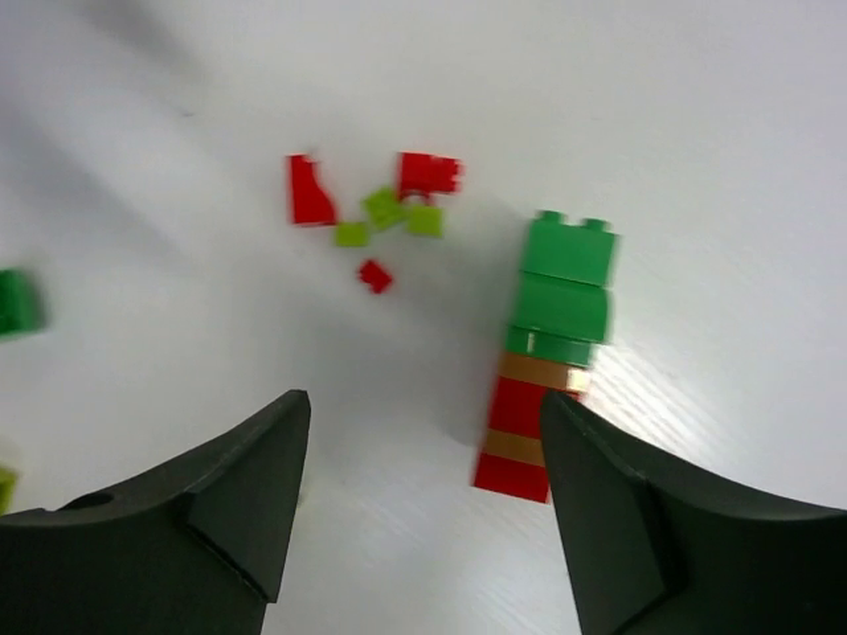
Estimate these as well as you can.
Identify whether the dark green lego seen at column 19, row 303 is left or right of the gripper in the image.
(A) left
(B) right
(A)
how far in front of the tool tip is the dark green lego seen at column 19, row 303, along the approach
(A) 158 millimetres
(B) 94 millimetres
(C) 56 millimetres
(D) 264 millimetres
(B)
Need depth of the green end brick seen at column 425, row 218 from the camera.
(A) 54 millimetres
(B) 112 millimetres
(C) 26 millimetres
(D) 235 millimetres
(D)
